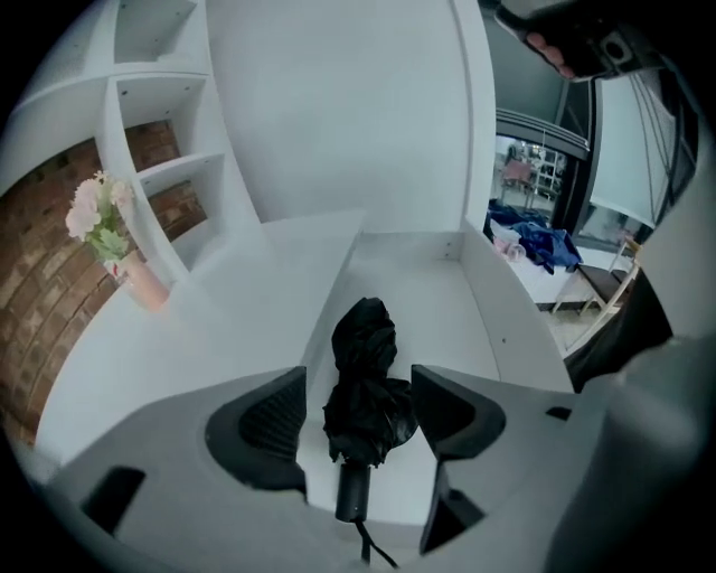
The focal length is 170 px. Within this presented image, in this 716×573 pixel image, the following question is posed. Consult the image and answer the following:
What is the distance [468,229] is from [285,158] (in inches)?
30.36

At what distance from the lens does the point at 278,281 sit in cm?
23.1

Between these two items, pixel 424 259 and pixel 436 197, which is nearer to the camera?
pixel 424 259

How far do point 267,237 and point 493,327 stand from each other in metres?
0.513

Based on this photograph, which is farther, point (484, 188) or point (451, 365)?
point (484, 188)

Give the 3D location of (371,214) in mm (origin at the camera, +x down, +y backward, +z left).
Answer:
(-326, -734, -62)

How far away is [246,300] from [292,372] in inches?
7.06

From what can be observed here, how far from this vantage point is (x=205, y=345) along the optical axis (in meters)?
0.152

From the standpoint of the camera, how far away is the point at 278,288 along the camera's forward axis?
0.221m

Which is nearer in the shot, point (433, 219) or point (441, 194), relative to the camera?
point (441, 194)

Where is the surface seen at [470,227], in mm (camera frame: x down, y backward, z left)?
(-139, -350, -268)

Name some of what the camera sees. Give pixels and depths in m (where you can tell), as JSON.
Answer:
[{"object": "black umbrella", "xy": [364, 387]}, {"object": "open drawer", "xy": [477, 298], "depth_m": 0.321}]

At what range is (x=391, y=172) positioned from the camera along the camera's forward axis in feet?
1.982

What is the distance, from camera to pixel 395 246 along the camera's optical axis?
43.4cm

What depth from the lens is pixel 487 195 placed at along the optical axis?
54.9cm

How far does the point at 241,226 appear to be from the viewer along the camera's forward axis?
48.5 centimetres

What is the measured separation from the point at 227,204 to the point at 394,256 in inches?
21.95

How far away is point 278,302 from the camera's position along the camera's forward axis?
0.200m
